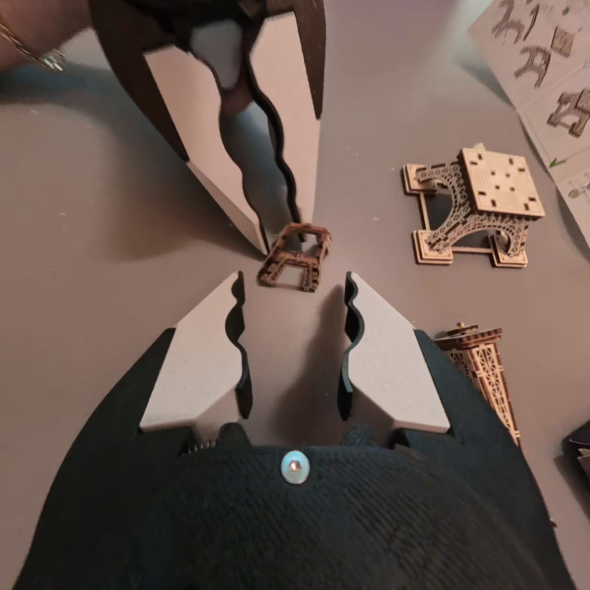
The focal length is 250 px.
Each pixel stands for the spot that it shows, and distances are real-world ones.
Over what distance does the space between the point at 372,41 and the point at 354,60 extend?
0.038 metres

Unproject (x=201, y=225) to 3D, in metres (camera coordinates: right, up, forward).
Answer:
(-0.062, 0.046, 0.164)

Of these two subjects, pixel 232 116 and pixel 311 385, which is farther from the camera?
pixel 232 116

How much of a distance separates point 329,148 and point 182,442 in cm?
21.3

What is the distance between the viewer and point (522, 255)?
18.0cm

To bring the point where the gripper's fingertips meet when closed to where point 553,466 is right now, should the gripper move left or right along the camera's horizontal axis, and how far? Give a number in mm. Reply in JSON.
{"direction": "right", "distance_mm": 150}

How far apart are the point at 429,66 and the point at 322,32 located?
0.207 m

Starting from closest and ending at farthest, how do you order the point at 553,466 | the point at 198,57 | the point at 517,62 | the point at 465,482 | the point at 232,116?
the point at 465,482 < the point at 198,57 < the point at 553,466 < the point at 232,116 < the point at 517,62

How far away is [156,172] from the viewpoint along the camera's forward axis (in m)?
0.172

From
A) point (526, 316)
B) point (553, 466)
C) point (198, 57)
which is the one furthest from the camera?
point (526, 316)

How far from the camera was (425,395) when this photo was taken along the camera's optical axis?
68 mm

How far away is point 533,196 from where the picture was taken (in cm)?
15.6

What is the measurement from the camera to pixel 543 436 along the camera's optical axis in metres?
0.148

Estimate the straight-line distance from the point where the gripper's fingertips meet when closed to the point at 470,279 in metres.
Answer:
0.126

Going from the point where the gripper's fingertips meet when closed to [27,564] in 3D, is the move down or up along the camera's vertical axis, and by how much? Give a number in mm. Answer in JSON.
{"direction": "down", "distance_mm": 59}

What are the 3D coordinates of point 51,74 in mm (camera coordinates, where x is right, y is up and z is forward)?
(-184, 167, 188)

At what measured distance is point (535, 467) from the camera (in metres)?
0.142

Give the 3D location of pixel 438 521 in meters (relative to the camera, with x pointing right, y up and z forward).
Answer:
(0.025, -0.039, 0.043)

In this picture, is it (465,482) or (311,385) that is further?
(311,385)

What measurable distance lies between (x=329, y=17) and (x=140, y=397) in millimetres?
366

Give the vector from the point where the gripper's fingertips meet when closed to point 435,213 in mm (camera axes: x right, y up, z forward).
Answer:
(108, 48, 37)

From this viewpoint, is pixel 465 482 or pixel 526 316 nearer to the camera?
pixel 465 482

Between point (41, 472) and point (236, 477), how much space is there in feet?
0.445

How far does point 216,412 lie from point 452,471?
56 mm

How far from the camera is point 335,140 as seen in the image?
0.659 ft

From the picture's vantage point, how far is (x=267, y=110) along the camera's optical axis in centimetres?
12.7

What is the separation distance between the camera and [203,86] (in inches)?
4.36
